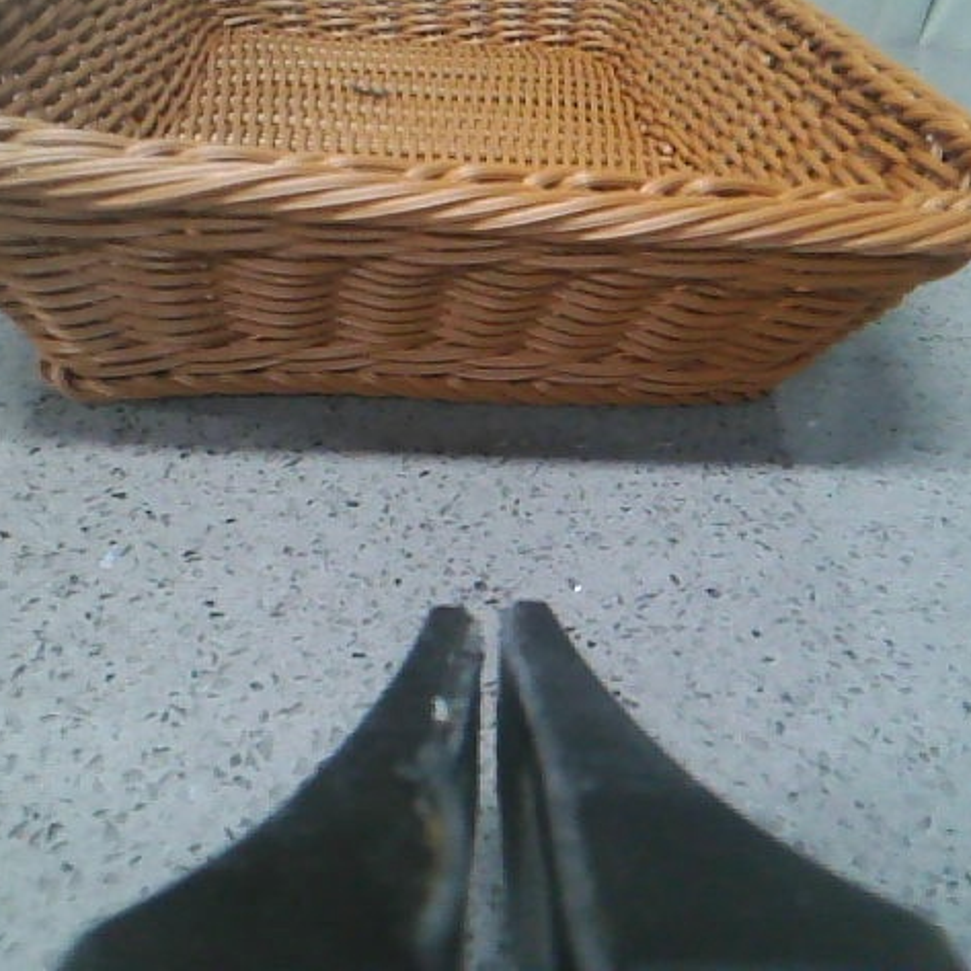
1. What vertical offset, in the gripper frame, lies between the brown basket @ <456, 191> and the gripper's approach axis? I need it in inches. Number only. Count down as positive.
-2.0
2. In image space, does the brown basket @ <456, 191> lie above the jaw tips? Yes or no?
yes
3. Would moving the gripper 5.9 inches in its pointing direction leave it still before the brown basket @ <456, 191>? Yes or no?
no
